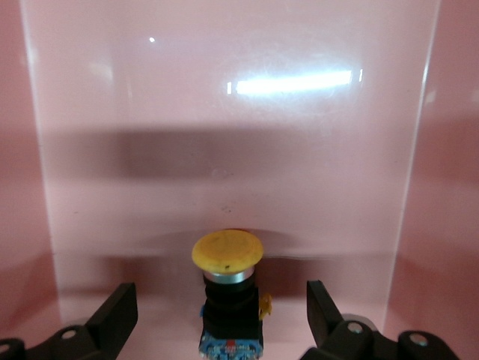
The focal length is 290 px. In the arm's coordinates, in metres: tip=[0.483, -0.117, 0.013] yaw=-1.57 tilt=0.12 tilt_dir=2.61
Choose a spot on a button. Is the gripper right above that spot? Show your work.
Button: at (228, 292)
Going straight down, the gripper lands at: (222, 286)
Offset right in the picture ≈ 0.004 m
Offset up in the picture ≈ 0.003 m
Picture right, in the arm's axes = (cos(yaw), sin(yaw)) = (cos(-1.57), sin(-1.57)) = (0.001, -1.000)
Picture up, in the arm's axes = (-sin(yaw), cos(yaw)) = (1.000, 0.001)
Move = offset right * picture right + offset up * picture up = 0.004 * (0.001, -1.000) + 0.003 * (1.000, 0.001) = (0.003, -0.004) m
Goal = tip + move = (0.483, -0.117) + (0.003, -0.004) = (0.486, -0.121) m
Length of the move = sqrt(0.003^2 + (-0.004)^2) = 0.005 m
Lined up (within 0.02 m)? 0.005 < 0.02, so yes
